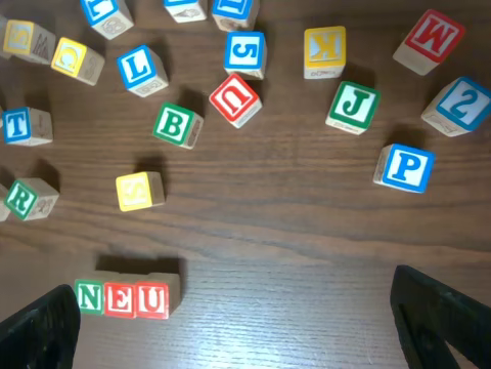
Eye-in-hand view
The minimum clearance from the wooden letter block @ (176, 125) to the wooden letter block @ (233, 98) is 0.016m.
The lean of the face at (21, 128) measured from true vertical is 88°.
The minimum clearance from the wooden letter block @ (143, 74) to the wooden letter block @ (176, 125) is 0.023m.
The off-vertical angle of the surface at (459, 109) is 90°.
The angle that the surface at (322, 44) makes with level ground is 2°.
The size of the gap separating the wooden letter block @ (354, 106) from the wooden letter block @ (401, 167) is 0.019m.
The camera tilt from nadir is 9°.
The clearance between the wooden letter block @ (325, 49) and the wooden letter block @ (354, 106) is 0.009m.
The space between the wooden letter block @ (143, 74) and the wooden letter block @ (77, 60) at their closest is 0.030m.
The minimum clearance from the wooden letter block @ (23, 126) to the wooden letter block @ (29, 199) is 0.031m.
